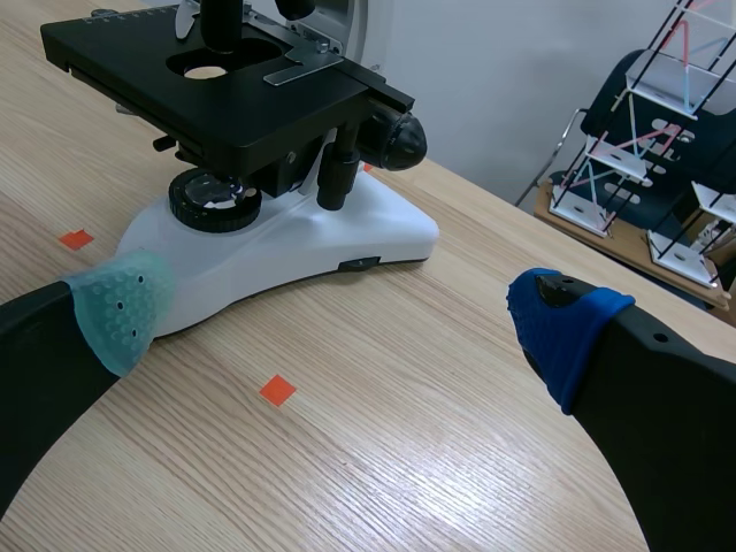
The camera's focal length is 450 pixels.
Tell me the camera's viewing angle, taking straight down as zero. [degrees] 45
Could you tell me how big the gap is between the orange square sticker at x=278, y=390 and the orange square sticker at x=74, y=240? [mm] 195
